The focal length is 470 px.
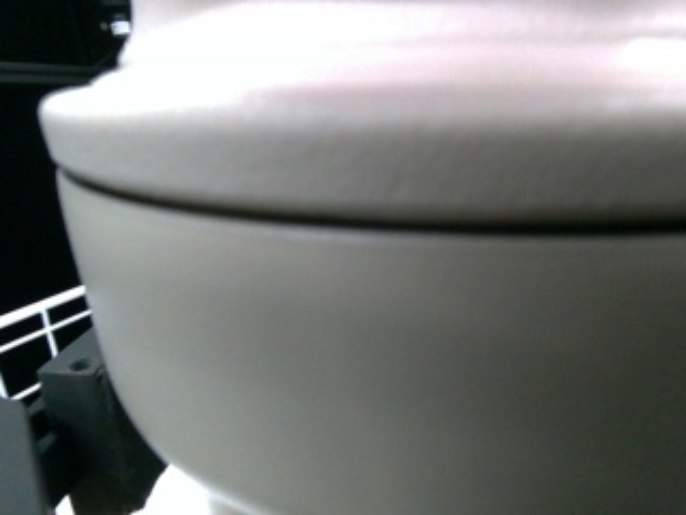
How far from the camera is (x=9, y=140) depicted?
1.01 meters

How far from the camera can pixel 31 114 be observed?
104.2cm

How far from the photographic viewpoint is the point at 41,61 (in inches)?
41.75

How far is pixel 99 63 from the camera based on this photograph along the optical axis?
3.778ft
